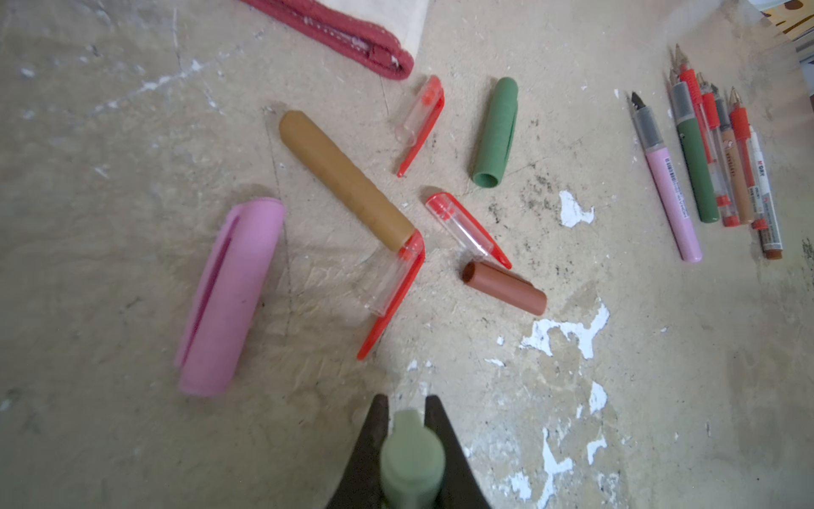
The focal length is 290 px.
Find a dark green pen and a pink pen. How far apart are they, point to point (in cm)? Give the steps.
Dark green pen: pixel (682, 101), depth ≈ 23.7 cm
Pink pen: pixel (657, 154), depth ≈ 20.3 cm
Gap across the image ≈ 7.3 cm
Depth gap = 23.7 − 20.3 = 3.4 cm
Straight-line distance = √(gap across the image² + depth gap²) = √(7.3² + 3.4²) = 8.1 cm
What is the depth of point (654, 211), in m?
0.205
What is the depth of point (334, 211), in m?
0.113
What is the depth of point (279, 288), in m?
0.101
